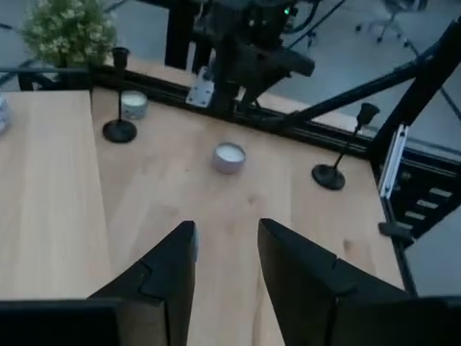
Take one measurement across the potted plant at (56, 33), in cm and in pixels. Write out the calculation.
Physical span ≈ 16.8 cm
Edges: (21, 33), (115, 33)
Span in pixels = 115 - 21 = 94 px
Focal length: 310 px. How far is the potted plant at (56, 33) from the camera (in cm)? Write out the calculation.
Distance = focal length × physical span / span in pixels = 310 × 16.8 / 94 = 55.4 cm
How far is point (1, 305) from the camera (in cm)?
3.6
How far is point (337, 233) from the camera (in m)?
0.535
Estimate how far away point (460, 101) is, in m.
3.052
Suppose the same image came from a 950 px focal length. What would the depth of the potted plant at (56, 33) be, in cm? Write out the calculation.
Distance = focal length × physical span / span in pixels = 950 × 16.8 / 94 = 169.8 cm
